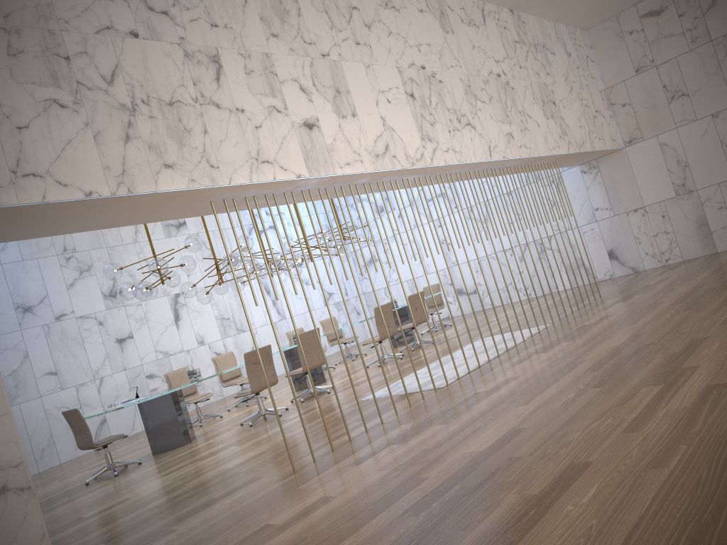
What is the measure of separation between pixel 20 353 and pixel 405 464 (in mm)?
9193

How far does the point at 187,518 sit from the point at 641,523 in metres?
3.61

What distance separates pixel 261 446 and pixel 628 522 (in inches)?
195

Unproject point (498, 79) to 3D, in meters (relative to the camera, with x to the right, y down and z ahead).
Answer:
(2.01, -2.87, 9.37)

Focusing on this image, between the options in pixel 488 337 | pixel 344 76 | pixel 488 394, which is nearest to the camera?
pixel 488 394

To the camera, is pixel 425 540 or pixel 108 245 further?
pixel 108 245

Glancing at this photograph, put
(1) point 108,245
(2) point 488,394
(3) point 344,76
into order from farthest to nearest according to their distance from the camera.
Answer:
1. (1) point 108,245
2. (3) point 344,76
3. (2) point 488,394

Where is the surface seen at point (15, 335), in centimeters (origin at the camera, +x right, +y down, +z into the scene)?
(-621, 112, 1122)

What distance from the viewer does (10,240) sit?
486 centimetres

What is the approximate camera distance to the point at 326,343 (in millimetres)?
16508

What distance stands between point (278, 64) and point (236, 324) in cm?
940

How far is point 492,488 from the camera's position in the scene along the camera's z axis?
11.9 feet

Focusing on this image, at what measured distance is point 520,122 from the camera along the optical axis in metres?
9.55

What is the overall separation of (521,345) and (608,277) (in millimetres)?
6001

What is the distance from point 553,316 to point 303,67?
610cm

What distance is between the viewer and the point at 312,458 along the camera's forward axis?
5540 mm

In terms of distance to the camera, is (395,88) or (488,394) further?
(395,88)

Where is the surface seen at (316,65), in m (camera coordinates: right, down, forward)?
(-0.48, -2.12, 6.45)

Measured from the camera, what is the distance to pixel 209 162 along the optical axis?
5.18 m

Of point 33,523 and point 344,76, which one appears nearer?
point 33,523

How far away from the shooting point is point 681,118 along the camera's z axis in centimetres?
1193

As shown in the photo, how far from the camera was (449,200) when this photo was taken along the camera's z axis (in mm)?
8107

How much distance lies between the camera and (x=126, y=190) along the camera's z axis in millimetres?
4583
